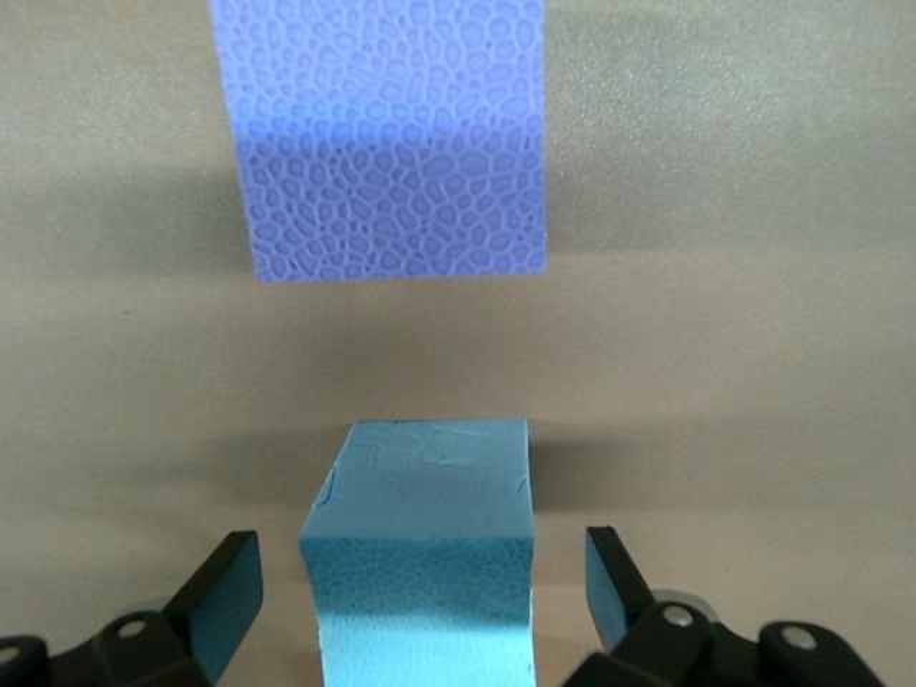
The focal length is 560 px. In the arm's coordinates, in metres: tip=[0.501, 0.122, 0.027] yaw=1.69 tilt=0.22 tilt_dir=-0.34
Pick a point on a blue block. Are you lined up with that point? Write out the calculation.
Blue block: pixel (424, 557)
Spot straight below the gripper: (424, 547)
Error right in the image ~ 0.004 m
Error up in the image ~ 0.019 m
Image right, in the arm's axes = (cos(yaw), sin(yaw)) = (cos(1.69), sin(1.69)) = (-0.119, 0.993)
Image up, in the arm's axes = (-sin(yaw), cos(yaw)) = (-0.993, -0.119)
Move = error right * image right + error up * image up = 0.004 * (-0.119, 0.993) + 0.019 * (-0.993, -0.119) = (-0.019, 0.002) m
New position = tip + move = (0.501, 0.122) + (-0.019, 0.002) = (0.482, 0.124) m
Distance to move = sqrt((-0.019)**2 + 0.002**2) = 0.019 m
Lined up (within 0.02 m)? 0.019 < 0.02, so yes
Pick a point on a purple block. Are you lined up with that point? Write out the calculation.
Purple block: pixel (388, 135)
Spot straight below the gripper: (424, 547)
Error right in the image ~ 0.001 m
Error up in the image ~ 0.113 m
Image right, in the arm's axes = (cos(yaw), sin(yaw)) = (cos(1.69), sin(1.69)) = (-0.119, 0.993)
Image up, in the arm's axes = (-sin(yaw), cos(yaw)) = (-0.993, -0.119)
Move = error right * image right + error up * image up = 0.001 * (-0.119, 0.993) + 0.113 * (-0.993, -0.119) = (-0.112, -0.012) m
New position = tip + move = (0.501, 0.122) + (-0.112, -0.012) = (0.389, 0.110) m
Distance to move = sqrt((-0.112)**2 + (-0.012)**2) = 0.113 m
Lined up (within 0.02 m)? 0.113 >= 0.02, so no
